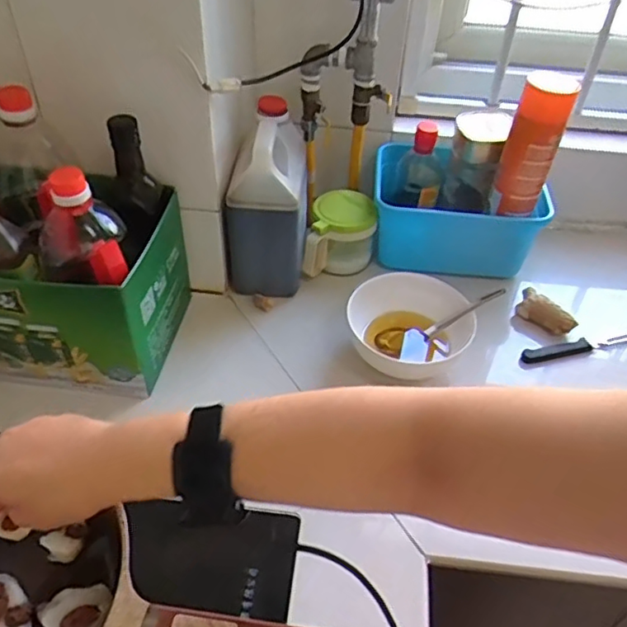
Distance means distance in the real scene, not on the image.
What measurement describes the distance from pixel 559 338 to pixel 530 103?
0.299m

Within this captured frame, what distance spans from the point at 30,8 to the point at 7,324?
1.048 feet

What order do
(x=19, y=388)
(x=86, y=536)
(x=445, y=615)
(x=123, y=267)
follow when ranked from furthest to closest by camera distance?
(x=445, y=615) → (x=19, y=388) → (x=123, y=267) → (x=86, y=536)

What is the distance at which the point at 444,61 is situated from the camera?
95.6 centimetres

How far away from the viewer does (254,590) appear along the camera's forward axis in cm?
54.4

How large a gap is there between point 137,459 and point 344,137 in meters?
0.593

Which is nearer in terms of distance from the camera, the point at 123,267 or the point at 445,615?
the point at 123,267

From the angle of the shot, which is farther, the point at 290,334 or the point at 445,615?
the point at 445,615

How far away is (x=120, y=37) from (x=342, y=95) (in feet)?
0.989

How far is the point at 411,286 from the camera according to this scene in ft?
2.444

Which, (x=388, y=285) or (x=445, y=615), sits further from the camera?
(x=445, y=615)

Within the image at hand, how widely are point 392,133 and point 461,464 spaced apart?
67.8cm

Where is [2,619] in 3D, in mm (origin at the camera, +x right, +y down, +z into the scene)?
(-233, 229, 449)

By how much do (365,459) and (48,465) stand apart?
202mm

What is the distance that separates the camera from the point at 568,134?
3.058ft

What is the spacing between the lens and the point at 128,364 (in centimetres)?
65.9

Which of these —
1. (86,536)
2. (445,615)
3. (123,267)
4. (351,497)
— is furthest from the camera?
(445,615)

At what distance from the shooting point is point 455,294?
0.746 metres

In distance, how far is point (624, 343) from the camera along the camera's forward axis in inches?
31.18

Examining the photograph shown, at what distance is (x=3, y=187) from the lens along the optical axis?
2.056 ft

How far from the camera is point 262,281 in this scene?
0.803 m

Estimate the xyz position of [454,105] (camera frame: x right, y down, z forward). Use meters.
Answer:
(0.214, -0.317, 0.914)

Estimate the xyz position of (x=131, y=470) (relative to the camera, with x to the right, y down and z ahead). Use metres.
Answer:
(-0.112, 0.097, 0.370)
